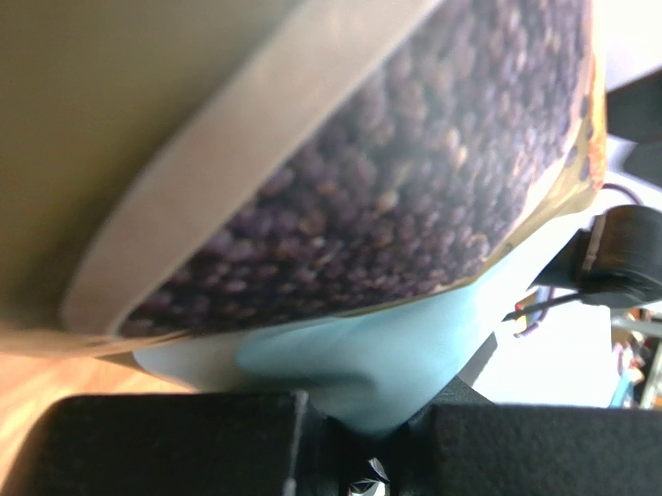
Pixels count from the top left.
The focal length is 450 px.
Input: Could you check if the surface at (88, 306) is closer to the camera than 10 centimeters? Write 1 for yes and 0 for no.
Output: 1
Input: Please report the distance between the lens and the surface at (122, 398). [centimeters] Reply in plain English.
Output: The surface at (122, 398) appears at a camera distance of 3.5 centimeters.
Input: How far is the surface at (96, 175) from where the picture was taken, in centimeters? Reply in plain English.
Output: The distance from the camera to the surface at (96, 175) is 4.7 centimeters.
